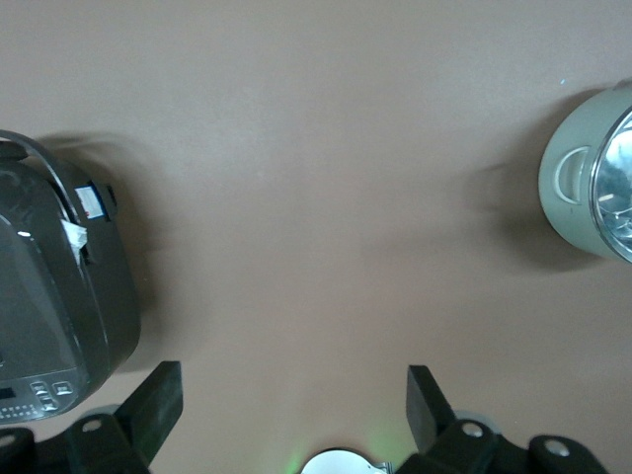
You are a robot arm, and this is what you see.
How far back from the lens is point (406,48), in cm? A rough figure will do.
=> About 56 centimeters from the camera.
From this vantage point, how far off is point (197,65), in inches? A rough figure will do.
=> 22 inches or so.
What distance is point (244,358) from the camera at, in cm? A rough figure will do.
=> Its depth is about 68 centimeters.
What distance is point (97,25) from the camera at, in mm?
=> 561 millimeters from the camera.
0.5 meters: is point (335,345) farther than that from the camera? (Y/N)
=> Y
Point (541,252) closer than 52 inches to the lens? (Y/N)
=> Y
